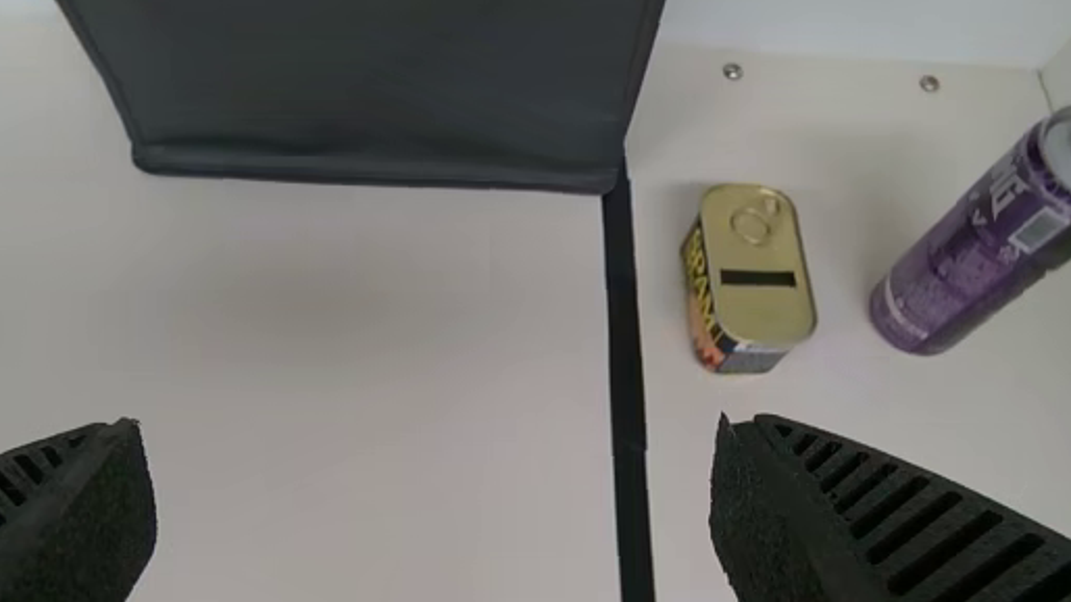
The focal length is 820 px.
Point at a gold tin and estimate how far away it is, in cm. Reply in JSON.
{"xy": [746, 276], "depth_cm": 44.0}
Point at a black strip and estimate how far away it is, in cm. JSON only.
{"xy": [617, 207], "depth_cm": 50.8}
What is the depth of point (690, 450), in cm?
45.1
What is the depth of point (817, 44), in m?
0.557
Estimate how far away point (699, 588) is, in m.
0.422
